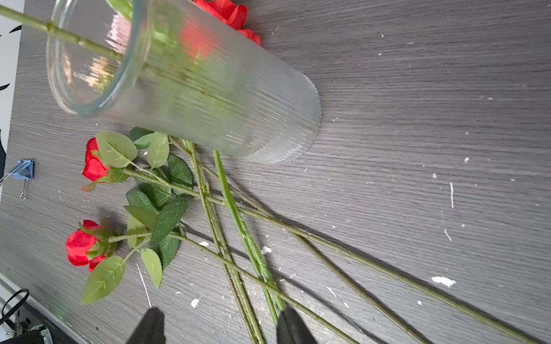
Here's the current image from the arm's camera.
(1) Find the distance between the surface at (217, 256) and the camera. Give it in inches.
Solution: 11.6
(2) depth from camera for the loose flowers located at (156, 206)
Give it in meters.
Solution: 0.335
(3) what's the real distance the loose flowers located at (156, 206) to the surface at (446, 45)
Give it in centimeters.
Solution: 31.0
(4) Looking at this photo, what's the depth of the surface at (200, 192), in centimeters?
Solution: 30.3
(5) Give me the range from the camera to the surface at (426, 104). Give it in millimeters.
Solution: 244
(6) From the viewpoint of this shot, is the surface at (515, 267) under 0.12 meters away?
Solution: no
